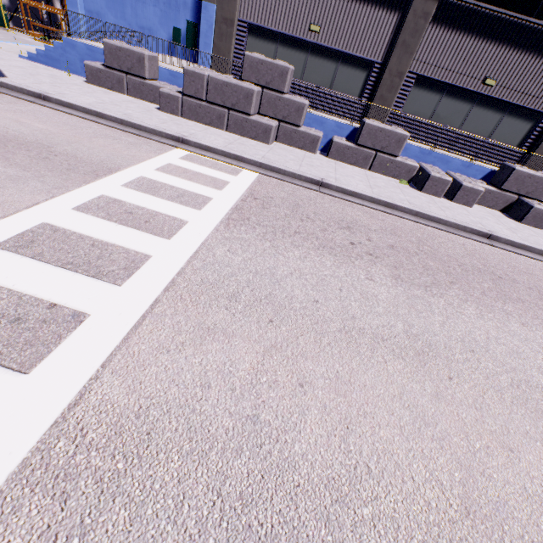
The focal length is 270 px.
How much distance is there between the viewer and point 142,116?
400 inches

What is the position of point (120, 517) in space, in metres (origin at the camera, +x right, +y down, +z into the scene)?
(-1.12, 1.83, 2.01)

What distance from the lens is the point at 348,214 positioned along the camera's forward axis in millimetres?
8117

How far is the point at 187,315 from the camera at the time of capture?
3656 mm

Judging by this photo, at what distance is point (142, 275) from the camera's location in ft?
13.3

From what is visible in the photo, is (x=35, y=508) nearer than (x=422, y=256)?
Yes

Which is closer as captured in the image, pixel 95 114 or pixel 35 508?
pixel 35 508

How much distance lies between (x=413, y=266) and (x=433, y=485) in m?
4.68

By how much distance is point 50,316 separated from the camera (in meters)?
3.15

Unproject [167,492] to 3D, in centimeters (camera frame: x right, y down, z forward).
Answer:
(-84, 178, 219)

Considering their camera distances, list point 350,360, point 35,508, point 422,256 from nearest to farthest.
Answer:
point 35,508 → point 350,360 → point 422,256

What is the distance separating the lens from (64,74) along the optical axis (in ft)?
41.9

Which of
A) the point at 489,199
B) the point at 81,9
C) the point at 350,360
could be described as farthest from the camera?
the point at 81,9

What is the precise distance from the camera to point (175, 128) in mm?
9961

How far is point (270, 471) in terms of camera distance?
247 cm

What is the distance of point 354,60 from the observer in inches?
491

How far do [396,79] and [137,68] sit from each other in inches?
452

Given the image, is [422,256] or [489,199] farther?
[489,199]

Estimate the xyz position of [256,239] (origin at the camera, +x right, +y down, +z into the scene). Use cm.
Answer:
(-31, -66, 565)

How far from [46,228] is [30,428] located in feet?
10.7

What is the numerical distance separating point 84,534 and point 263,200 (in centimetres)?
672

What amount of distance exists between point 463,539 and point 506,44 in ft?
54.9

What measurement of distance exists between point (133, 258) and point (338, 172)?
8817mm
